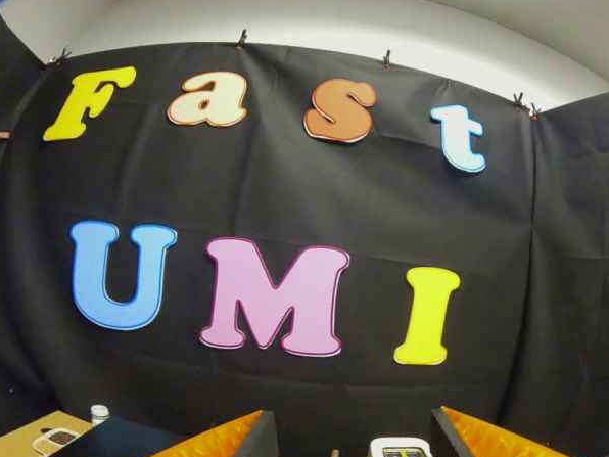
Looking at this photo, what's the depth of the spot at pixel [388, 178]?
That's 0.895 m.
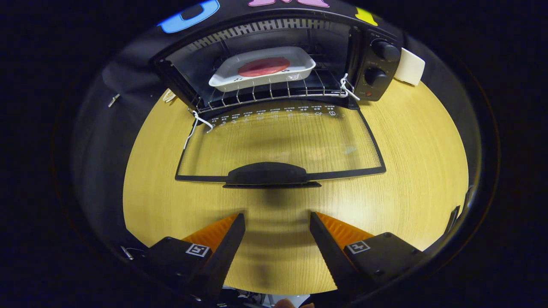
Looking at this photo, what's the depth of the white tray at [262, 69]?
That's 0.161 m.
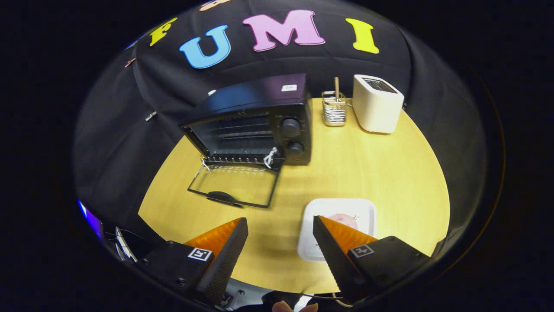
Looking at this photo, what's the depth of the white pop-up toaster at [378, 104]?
That's 0.294 m.
